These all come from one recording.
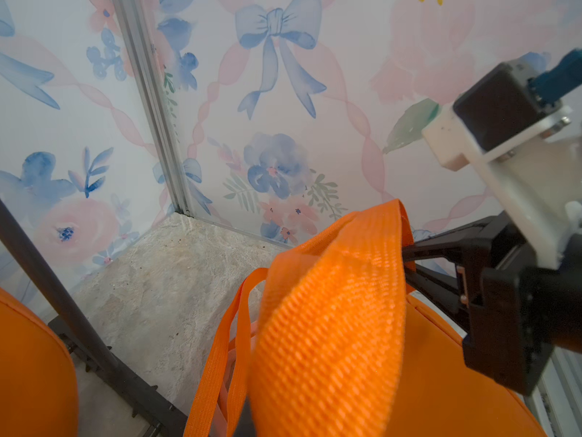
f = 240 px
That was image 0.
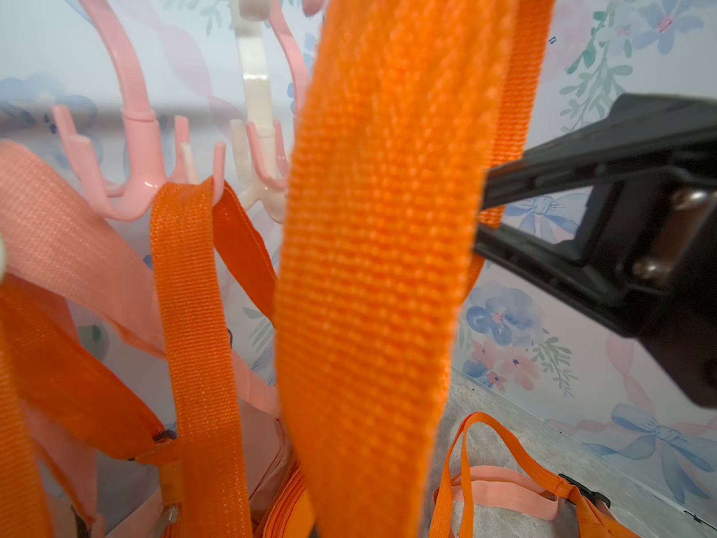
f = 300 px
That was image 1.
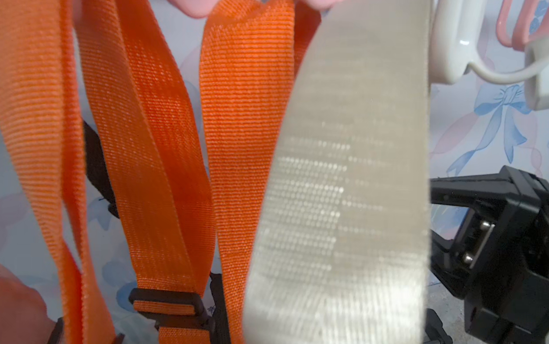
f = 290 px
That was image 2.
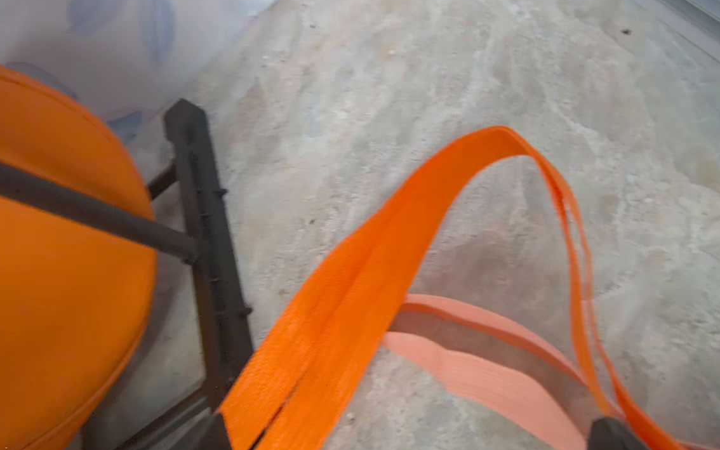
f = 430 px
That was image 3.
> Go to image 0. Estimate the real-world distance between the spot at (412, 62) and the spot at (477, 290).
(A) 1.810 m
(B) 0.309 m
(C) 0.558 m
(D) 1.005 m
B
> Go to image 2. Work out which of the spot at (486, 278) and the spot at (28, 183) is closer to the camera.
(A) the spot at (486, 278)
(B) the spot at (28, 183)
B
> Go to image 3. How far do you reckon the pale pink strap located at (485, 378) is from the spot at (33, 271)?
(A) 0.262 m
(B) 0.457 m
A
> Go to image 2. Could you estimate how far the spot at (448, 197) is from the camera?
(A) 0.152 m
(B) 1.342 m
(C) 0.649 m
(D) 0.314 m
A
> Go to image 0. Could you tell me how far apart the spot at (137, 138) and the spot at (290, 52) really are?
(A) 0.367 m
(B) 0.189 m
A
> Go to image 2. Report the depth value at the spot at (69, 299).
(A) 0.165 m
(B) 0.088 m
B
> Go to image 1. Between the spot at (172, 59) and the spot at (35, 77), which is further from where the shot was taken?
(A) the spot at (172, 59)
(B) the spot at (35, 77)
A
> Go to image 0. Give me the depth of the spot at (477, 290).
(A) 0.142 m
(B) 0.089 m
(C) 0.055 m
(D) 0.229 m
A
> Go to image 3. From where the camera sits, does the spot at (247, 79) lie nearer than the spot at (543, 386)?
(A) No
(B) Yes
A
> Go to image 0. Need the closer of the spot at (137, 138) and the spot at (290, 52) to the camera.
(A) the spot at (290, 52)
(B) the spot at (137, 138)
A
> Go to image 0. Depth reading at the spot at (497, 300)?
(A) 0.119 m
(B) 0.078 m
A
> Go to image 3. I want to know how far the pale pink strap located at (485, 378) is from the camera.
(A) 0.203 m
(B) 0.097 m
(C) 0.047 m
A
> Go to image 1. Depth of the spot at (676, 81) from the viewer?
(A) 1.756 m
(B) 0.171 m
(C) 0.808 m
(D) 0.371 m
D
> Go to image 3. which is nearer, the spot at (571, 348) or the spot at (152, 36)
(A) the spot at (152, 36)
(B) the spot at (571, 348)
B
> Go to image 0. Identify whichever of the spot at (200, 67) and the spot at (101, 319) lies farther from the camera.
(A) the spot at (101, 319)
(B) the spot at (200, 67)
B
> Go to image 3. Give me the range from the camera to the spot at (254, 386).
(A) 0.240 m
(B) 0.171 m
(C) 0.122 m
A
